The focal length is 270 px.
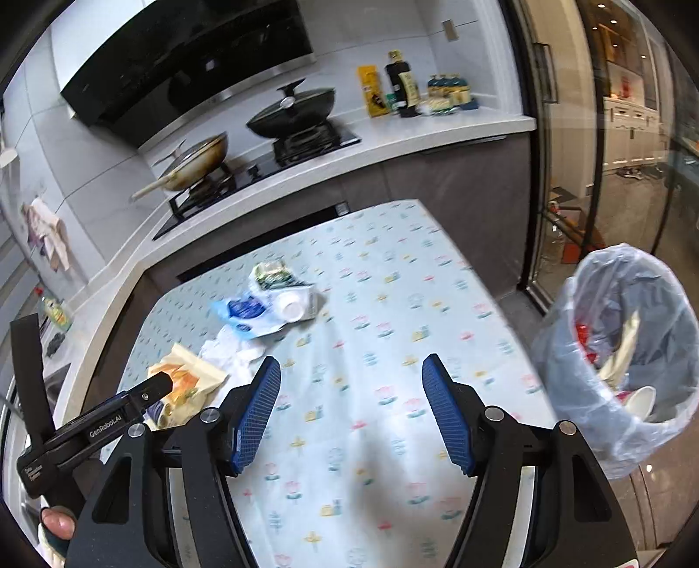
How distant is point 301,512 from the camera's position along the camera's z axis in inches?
7.03

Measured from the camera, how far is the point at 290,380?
0.287 m

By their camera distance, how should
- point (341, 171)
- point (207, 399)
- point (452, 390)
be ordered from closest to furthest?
1. point (452, 390)
2. point (207, 399)
3. point (341, 171)

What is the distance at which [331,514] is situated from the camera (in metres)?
0.172

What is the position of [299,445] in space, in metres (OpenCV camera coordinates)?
(-0.049, 0.146, 0.229)

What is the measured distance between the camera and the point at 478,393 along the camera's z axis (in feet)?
0.693

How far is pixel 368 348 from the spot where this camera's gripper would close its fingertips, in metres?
0.159

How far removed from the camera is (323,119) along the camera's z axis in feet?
2.561

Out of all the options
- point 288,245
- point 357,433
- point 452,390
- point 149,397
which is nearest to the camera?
point 452,390

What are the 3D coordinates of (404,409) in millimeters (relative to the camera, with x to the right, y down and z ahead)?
(48, 104, 227)

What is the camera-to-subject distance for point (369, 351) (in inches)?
11.11

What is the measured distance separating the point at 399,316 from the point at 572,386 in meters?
0.208

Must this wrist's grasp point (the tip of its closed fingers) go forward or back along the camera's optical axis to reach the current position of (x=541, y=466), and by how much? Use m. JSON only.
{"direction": "back", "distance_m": 0.071}

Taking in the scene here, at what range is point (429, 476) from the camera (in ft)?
0.578

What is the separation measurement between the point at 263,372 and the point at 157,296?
0.890m

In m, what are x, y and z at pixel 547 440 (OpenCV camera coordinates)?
(0.066, 0.049, 0.063)

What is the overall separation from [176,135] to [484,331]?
4.520 feet

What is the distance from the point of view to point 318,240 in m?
0.480

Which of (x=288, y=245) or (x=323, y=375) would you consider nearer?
(x=323, y=375)

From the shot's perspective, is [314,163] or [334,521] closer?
[334,521]

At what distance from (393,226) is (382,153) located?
303mm

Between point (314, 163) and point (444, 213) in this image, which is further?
point (444, 213)

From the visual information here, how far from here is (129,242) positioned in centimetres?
76.8

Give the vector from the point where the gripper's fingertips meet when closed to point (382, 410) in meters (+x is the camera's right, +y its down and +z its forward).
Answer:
(0.027, 0.070, 0.103)

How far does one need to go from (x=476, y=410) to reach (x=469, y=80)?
115.8 cm

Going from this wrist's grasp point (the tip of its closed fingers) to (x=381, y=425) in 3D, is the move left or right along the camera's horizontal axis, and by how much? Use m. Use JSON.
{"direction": "right", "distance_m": 0.026}

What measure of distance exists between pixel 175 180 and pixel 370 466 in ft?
3.107
